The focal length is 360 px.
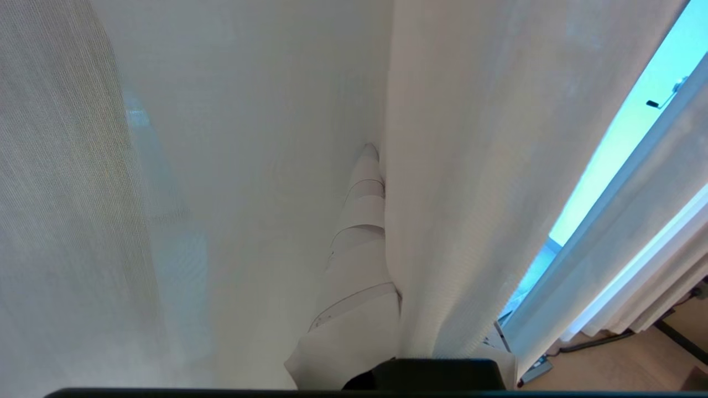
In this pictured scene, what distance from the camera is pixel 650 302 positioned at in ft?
4.671

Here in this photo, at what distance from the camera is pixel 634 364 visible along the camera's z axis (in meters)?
1.457

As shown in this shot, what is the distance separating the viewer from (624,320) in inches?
58.30

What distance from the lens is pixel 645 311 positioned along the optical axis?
146.8 cm
